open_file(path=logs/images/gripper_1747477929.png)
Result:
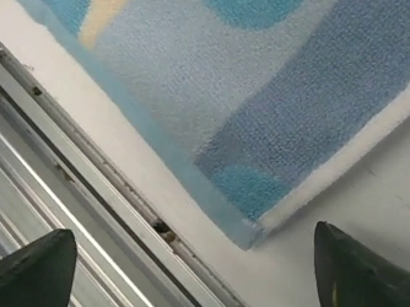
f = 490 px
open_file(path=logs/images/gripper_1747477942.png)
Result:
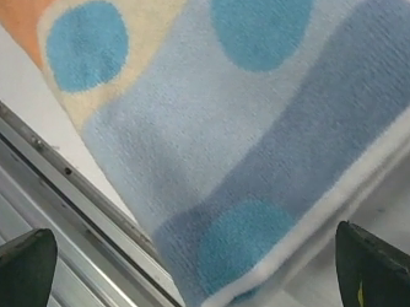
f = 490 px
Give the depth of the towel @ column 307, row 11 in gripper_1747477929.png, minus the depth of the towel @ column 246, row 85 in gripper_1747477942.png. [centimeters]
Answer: -4.0 cm.
